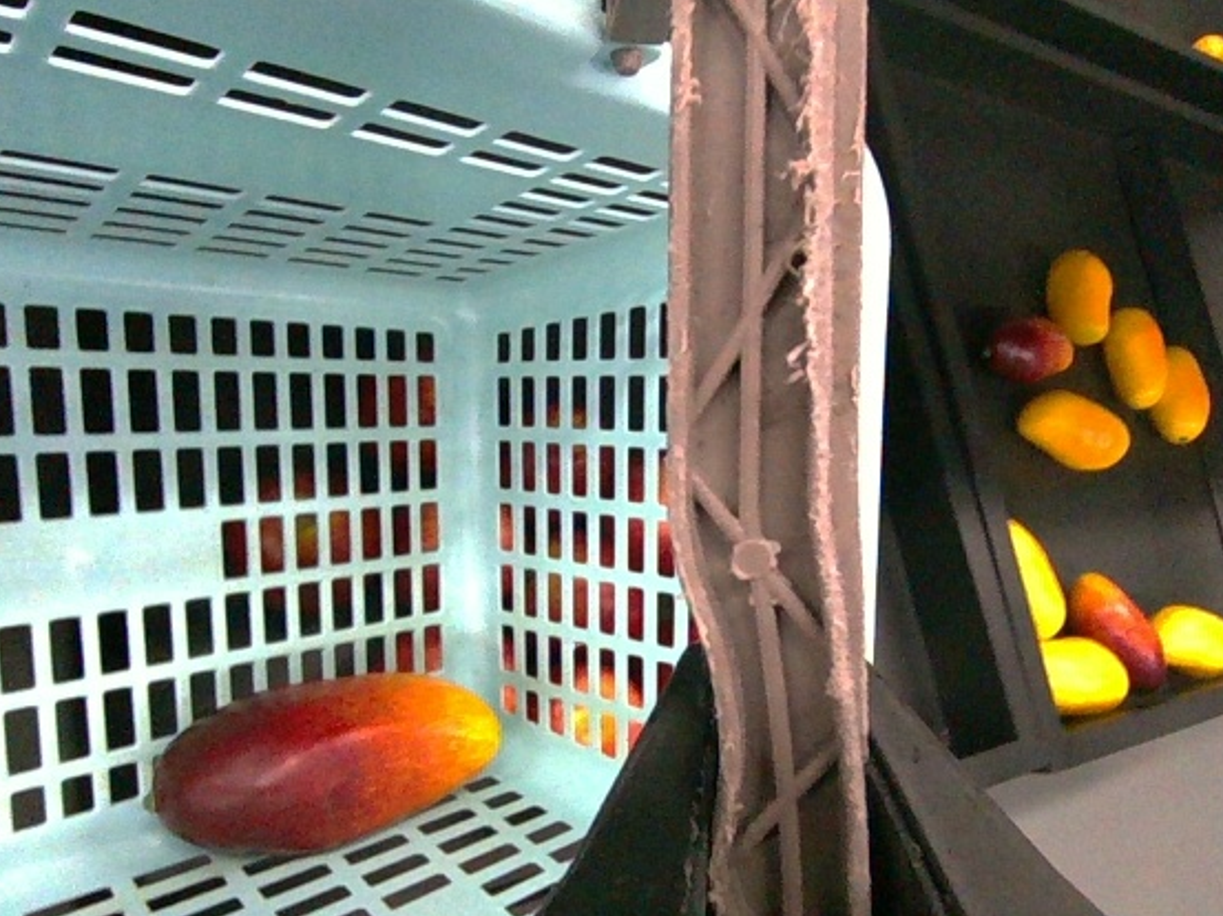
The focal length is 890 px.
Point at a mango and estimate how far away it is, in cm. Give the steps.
Pixel: (326, 762)
Edges: (316, 681), (339, 846)
Size in the image = √((339 - 316)² + (846 - 681)²) = 167 px
Real size ≈ 5.8 cm
Depth = focal length · real size / size in the image = 890 · 5.8 / 167 = 30.9 cm
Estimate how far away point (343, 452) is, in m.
0.35
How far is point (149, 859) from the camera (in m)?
0.30
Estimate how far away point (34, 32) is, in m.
0.16
